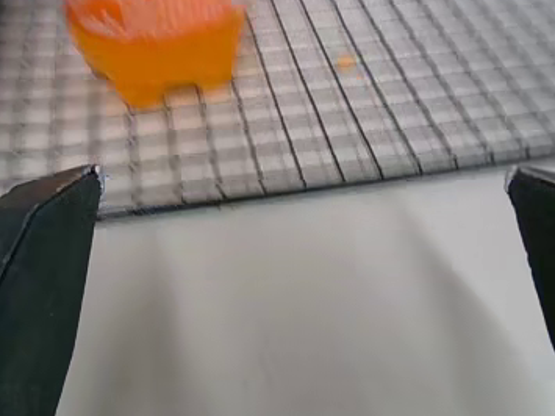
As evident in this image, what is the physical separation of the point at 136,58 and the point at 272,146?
2.15 inches

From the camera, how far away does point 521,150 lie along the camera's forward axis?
0.214 m

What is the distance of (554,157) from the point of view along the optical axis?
0.699 ft

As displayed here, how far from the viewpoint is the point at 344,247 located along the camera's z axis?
0.605ft

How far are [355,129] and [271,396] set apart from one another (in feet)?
0.338

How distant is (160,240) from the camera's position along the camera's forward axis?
18.4 centimetres

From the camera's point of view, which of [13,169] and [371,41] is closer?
[13,169]

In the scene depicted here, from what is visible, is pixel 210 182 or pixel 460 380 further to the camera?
pixel 210 182

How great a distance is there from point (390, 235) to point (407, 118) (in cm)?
5.6

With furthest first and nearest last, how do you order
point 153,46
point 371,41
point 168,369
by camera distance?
point 371,41, point 153,46, point 168,369

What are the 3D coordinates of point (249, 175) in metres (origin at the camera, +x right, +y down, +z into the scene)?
(-0.009, -0.011, 0.203)

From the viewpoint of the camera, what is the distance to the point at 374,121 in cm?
22.2

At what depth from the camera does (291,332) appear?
165mm

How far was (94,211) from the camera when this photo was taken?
4.01 inches

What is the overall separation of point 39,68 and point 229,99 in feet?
0.253

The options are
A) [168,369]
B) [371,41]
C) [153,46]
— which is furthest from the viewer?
[371,41]

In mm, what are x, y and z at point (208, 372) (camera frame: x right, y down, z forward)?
(-17, 41, 157)

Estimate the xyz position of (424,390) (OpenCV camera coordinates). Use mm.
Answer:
(36, 44, 156)

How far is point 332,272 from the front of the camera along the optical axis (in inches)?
7.01

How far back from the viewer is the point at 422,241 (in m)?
0.187

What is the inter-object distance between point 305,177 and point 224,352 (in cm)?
6.7

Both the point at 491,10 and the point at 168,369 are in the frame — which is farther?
the point at 491,10

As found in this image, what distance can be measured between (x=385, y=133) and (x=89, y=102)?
0.355ft
